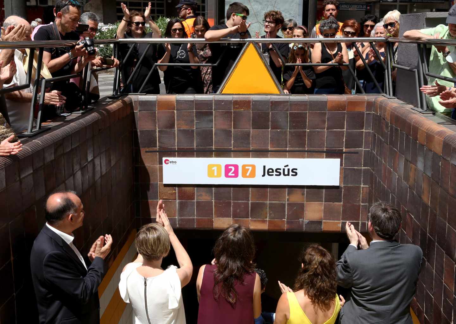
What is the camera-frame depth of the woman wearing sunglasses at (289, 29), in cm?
677.7
